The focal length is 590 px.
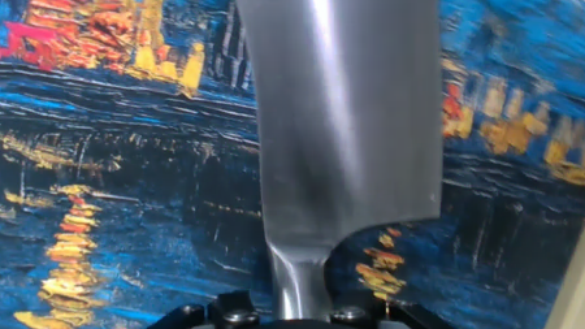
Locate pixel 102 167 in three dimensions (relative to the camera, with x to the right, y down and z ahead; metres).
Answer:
(-0.080, 0.001, 0.249)

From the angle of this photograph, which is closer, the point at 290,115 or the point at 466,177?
the point at 290,115

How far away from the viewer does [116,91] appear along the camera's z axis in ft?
0.789

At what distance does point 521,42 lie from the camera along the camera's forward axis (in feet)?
0.816

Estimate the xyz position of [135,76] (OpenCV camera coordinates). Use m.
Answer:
(-0.064, -0.036, 0.239)

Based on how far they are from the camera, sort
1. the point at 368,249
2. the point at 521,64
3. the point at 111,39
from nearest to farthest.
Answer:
the point at 111,39, the point at 521,64, the point at 368,249

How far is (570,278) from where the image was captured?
285mm

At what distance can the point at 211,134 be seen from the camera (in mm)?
250

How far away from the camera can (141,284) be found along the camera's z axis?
269 mm

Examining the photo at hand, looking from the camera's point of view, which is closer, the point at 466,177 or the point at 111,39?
the point at 111,39

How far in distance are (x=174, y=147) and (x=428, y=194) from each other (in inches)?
4.55

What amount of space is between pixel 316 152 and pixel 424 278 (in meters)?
0.086

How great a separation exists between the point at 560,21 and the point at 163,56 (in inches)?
6.62

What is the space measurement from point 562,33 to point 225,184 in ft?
0.522

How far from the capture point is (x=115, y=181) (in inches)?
9.93

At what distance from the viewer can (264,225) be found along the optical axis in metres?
0.265

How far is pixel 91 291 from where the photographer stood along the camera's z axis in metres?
0.268

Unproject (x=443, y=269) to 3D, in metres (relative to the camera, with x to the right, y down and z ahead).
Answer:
(0.073, 0.050, 0.282)

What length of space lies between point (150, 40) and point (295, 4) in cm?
6.0

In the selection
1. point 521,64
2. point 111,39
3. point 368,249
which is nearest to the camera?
point 111,39

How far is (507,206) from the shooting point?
0.902 feet

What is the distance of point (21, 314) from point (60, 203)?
0.056 meters
